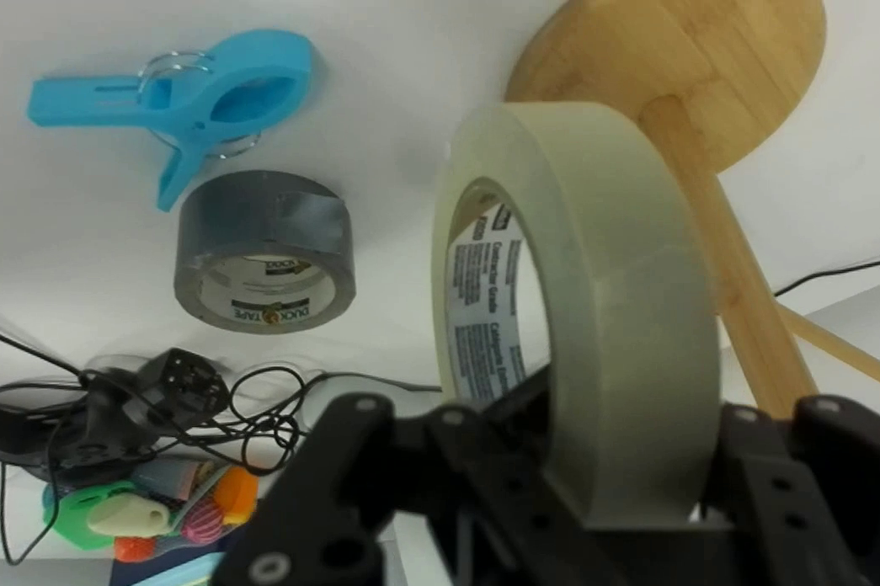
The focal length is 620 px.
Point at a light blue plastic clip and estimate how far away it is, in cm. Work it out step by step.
Pixel: (225, 95)
Endpoints: (163, 54), (192, 177)
Size in the image = √((192 - 163)² + (177 - 54)²) = 126 px
Actual size ≈ 6.1 cm
Depth = focal length · actual size / size in the image = 620 · 6.1 / 126 = 30.0 cm
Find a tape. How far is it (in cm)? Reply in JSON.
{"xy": [292, 230], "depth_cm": 33.5}
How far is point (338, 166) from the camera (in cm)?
35.5
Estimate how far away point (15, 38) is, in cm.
25.9
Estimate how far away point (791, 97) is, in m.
0.333
